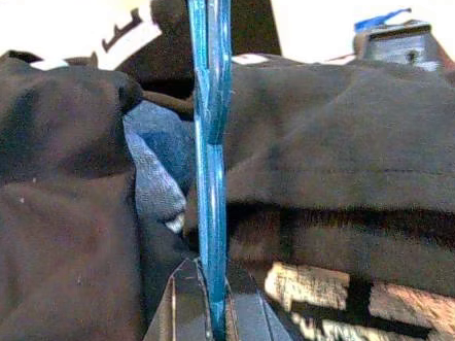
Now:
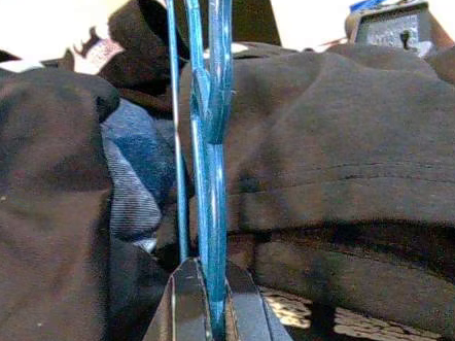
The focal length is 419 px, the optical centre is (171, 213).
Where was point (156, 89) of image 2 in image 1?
[183, 91]
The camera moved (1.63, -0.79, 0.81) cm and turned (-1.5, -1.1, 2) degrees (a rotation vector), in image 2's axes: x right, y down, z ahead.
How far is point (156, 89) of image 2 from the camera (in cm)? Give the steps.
Same point in image 1: (183, 91)
Lens distortion: small
Without the rotation = (183, 91) rotated by (1.5, 1.1, -2) degrees = (187, 78)
Disparity in x = 187 − 156 = 31 px
Pixels from centre = 187 − 171 = 16 px
Depth = (focal length × move right − pixels from centre × move ahead) / disparity = (419 × 1.63 − 16 × 0.81) / 31 = (682.97 − 12.96) / 31 = 670.01 / 31 = 21.6 cm
